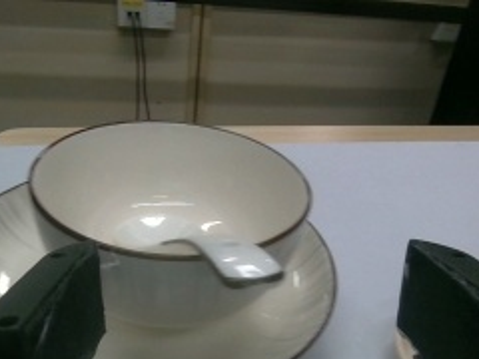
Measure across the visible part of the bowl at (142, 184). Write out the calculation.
Actual span: about 8.8 cm
Opposite edges: (52, 224), (302, 224)
Span in the image = 302 - 52 = 250 px
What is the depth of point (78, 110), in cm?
133.2
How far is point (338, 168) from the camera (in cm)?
37.2
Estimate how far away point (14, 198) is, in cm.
23.0
